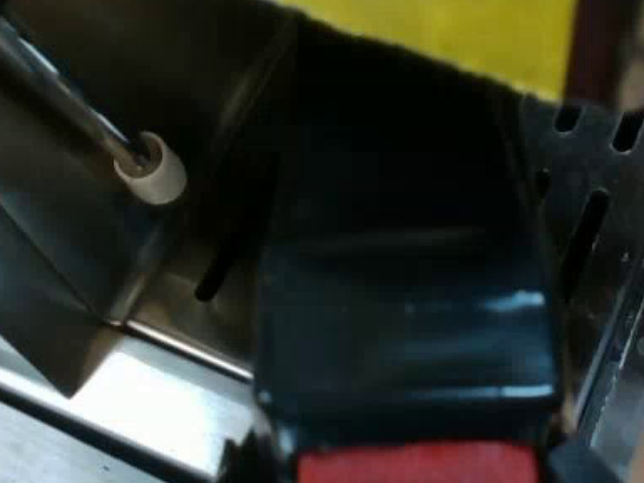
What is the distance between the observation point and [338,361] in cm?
7.8

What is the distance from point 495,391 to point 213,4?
7.15 inches

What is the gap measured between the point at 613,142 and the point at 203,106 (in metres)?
0.104

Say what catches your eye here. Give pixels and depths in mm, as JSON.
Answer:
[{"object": "steam wand", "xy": [66, 101], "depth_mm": 192}, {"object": "slotted metal drip tray", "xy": [619, 281], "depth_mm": 239}]

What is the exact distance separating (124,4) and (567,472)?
0.144m

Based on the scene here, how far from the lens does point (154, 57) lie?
223 mm

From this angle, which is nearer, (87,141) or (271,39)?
(87,141)

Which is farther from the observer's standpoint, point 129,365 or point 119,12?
point 129,365

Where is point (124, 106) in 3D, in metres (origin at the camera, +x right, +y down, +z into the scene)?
(-0.041, -0.028, 0.216)

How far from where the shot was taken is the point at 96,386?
24.6cm

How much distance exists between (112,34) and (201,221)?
64 mm

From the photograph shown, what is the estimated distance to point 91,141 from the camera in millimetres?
213

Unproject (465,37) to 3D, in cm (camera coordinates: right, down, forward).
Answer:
(0.9, -1.3, 6.5)

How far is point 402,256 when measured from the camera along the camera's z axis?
0.267 feet

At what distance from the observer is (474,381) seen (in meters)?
0.077

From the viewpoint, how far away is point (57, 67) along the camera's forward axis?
183 millimetres

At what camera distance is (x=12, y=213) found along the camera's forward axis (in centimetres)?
20.6

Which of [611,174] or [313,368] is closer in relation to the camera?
[313,368]
